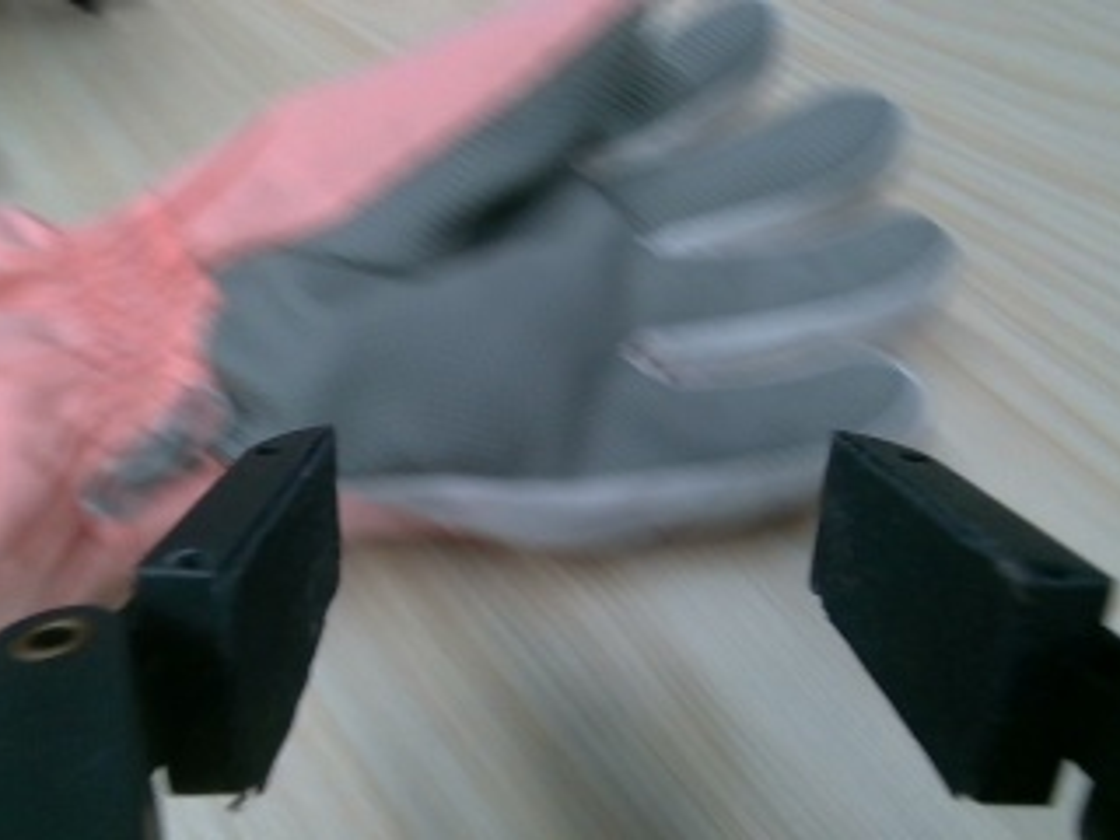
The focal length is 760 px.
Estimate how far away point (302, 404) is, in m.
0.120
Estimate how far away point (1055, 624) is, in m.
0.064
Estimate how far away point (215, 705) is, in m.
0.064
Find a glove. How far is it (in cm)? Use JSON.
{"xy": [22, 386], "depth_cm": 12.3}
